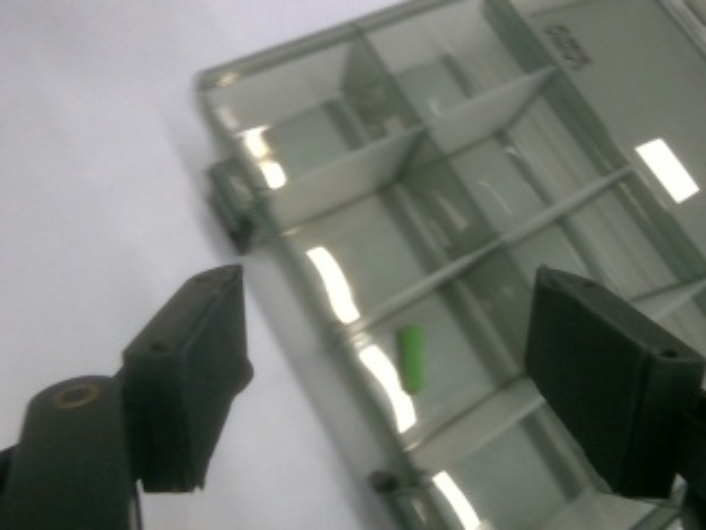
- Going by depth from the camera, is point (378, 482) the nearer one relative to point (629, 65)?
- Yes.
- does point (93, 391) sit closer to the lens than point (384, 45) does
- Yes.
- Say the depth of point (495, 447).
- 181 mm.
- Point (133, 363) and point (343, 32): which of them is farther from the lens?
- Point (343, 32).
